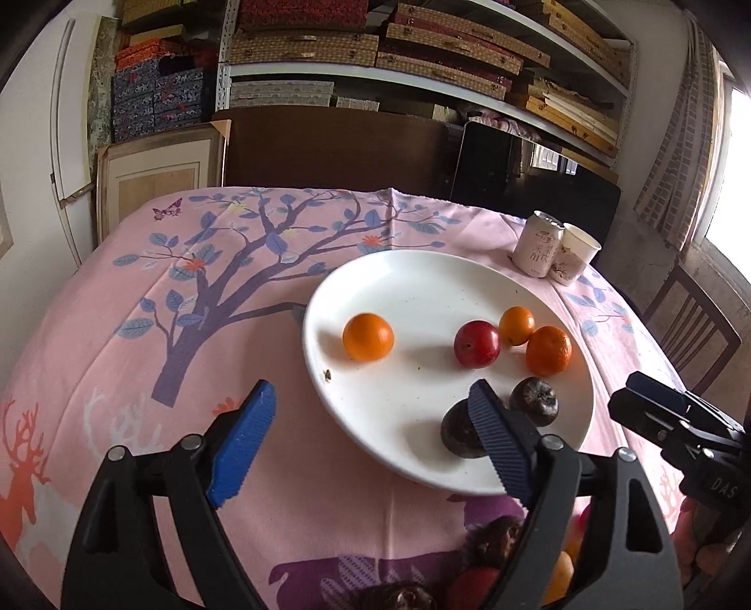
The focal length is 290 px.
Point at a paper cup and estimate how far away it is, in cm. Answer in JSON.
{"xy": [577, 248], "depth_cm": 34.5}
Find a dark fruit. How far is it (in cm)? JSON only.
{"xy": [533, 397], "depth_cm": 18.5}
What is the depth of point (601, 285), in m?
0.401
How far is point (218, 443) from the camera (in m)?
0.070
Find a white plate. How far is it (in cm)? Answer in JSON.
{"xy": [392, 403], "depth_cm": 19.6}
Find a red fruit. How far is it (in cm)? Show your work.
Position in the image: (475, 341)
Edge pixels: (477, 320), (477, 368)
Apparent size = 368 - 320 = 48 px
Physical size ≈ 3.8 cm
Depth = focal length × physical size / apparent size = 290 × 3.8 / 48 = 23.0 cm
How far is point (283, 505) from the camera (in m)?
0.135
